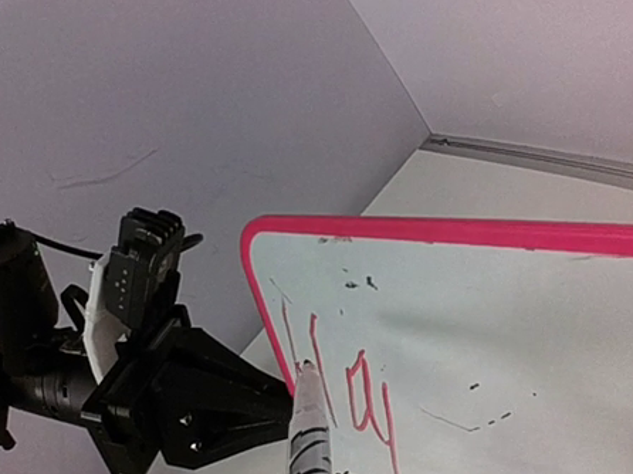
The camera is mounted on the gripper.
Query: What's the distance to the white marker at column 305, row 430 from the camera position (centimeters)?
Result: Approximately 10.9 centimeters.
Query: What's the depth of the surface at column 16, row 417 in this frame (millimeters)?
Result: Approximately 495 millimeters.
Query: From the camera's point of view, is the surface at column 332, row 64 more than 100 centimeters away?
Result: Nope.
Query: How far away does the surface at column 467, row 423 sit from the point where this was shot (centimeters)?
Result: Approximately 14.8 centimeters.
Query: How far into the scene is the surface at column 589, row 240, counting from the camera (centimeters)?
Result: Approximately 9.6 centimeters.
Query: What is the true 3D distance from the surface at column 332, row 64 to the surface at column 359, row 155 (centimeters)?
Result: Approximately 13.0 centimeters.
